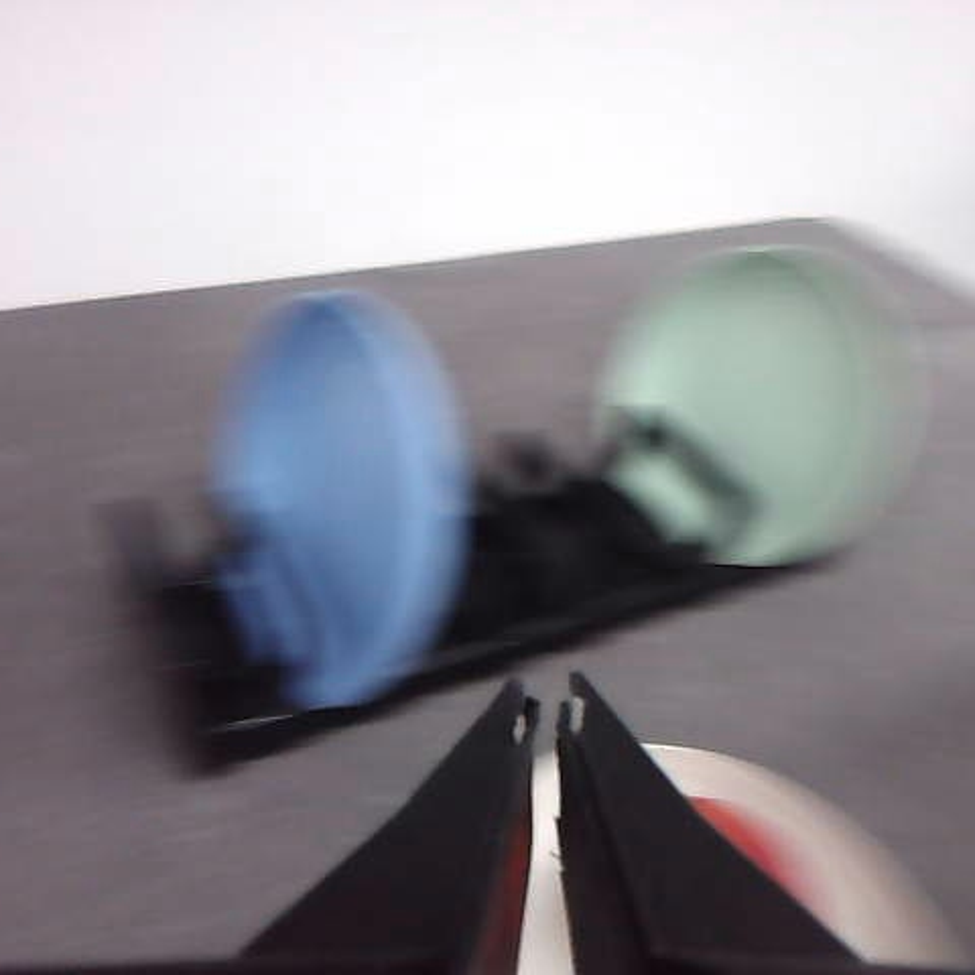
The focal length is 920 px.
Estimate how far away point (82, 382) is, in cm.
66.5
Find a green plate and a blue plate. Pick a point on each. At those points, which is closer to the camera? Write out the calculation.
Green plate: pixel (770, 364), depth: about 59.2 cm
Blue plate: pixel (342, 478), depth: about 48.4 cm
Comparison: 48.4 < 59.2
Closer: blue plate
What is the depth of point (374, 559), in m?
0.46
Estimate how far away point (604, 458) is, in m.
0.67
